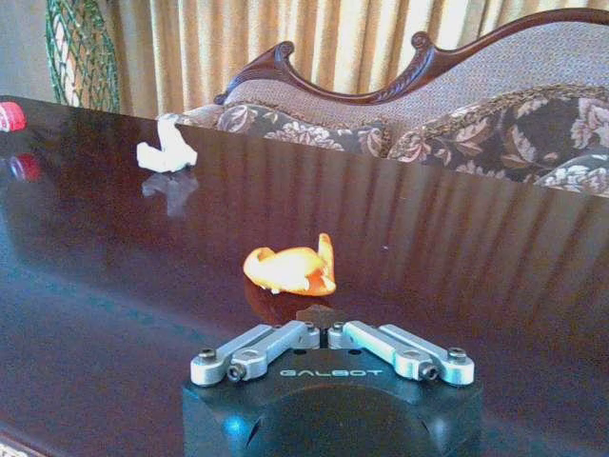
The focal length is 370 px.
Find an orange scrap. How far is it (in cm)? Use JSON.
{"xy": [290, 268], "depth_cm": 22.5}
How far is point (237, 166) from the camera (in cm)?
42.7
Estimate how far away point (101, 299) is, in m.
0.224
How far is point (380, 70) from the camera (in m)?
1.997
